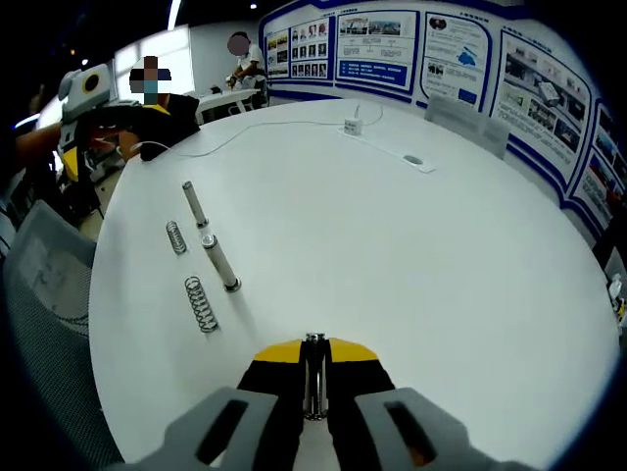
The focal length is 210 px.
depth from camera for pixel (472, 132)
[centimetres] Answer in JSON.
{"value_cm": 64.5}
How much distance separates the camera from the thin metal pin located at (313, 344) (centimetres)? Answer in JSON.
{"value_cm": 11.3}
